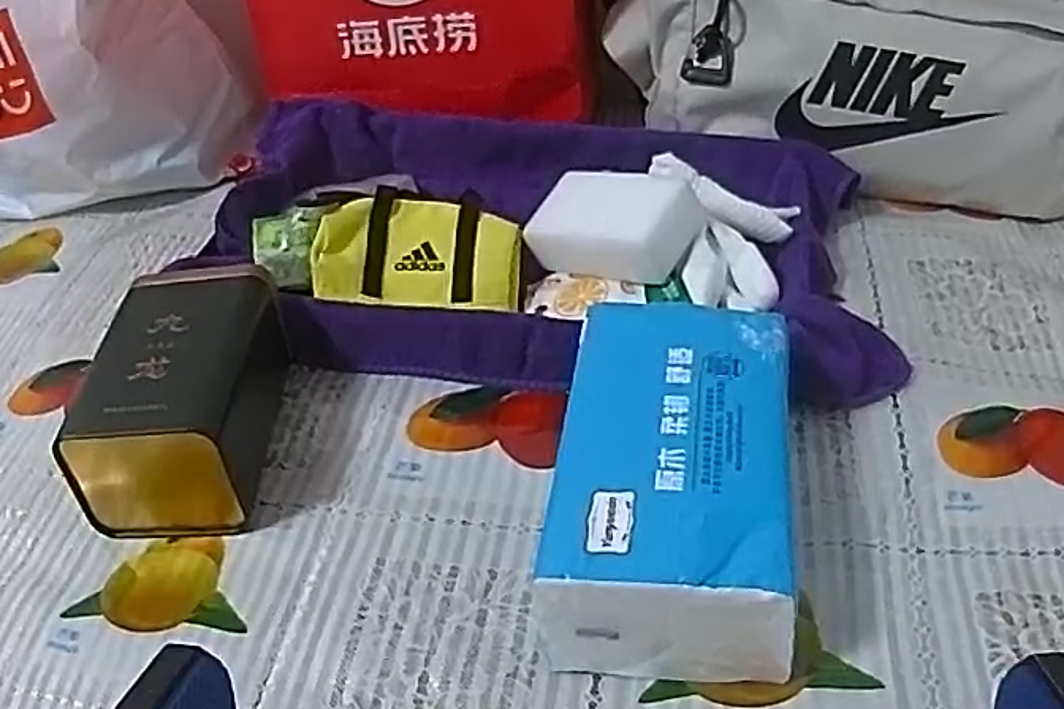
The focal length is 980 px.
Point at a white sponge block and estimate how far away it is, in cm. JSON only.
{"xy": [626, 228], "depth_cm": 47.7}
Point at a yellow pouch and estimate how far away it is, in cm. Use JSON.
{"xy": [379, 249], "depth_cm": 49.4}
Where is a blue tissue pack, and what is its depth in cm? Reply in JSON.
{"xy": [670, 556], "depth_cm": 31.6}
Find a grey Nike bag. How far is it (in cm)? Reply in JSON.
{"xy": [952, 56], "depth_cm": 54.6}
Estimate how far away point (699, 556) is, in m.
0.317
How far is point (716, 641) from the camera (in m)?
0.326
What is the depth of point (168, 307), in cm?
42.4
